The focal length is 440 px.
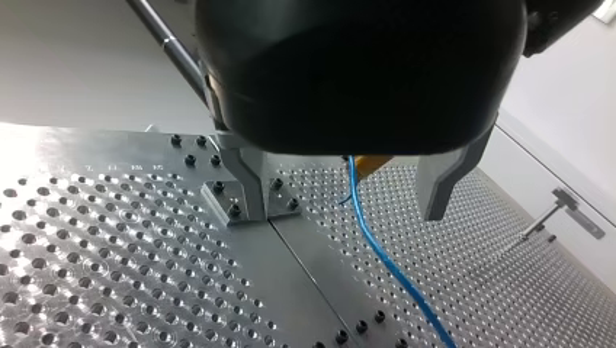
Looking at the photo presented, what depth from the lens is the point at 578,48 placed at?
1.261 metres

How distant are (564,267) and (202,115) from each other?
689mm

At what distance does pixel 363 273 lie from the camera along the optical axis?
44.4cm

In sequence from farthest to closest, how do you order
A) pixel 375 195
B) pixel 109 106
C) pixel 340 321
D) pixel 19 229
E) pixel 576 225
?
pixel 576 225
pixel 375 195
pixel 109 106
pixel 340 321
pixel 19 229

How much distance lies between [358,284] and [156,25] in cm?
51.9

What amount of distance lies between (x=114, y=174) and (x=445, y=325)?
0.348m

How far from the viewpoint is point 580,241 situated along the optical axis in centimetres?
127.4

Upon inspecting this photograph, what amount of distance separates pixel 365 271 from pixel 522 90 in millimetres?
1154

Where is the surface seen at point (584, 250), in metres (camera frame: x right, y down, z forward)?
(0.777, 0.179, 1.267)

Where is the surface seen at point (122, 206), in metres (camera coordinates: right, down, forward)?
(-0.144, 0.014, 0.335)

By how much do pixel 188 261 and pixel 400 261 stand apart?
0.259 m

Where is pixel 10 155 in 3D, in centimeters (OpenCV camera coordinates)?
(-21.4, -2.3, 31.3)

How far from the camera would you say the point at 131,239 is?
316 millimetres

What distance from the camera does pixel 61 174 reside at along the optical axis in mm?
326

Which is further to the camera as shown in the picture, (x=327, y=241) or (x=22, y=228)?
(x=327, y=241)

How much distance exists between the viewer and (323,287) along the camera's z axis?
1.290 ft

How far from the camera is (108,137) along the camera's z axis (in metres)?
0.386

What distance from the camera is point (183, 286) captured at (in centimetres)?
31.4

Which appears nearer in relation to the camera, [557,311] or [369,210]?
[369,210]

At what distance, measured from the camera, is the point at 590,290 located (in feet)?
2.597

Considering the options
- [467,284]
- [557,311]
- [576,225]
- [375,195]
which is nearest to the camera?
[467,284]

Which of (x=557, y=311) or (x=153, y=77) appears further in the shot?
(x=557, y=311)

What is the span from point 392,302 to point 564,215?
1086 millimetres
